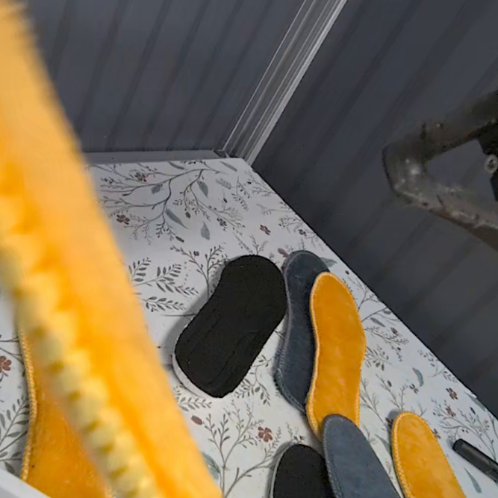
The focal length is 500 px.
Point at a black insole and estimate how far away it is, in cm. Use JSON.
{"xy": [231, 326], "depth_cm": 48.2}
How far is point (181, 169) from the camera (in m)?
0.657
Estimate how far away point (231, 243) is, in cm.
59.6
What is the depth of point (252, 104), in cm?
76.1
